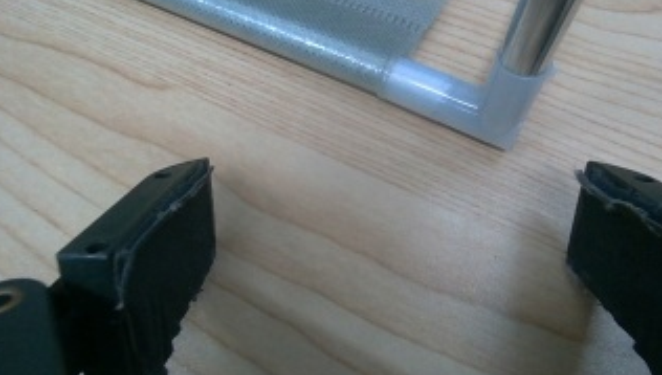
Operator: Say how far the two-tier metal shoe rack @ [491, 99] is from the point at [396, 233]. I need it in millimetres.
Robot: approx. 37mm
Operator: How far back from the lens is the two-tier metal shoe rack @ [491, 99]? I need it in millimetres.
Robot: approx. 100mm
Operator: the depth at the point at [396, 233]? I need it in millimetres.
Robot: approx. 107mm
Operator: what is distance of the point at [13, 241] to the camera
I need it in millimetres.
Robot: approx. 110mm
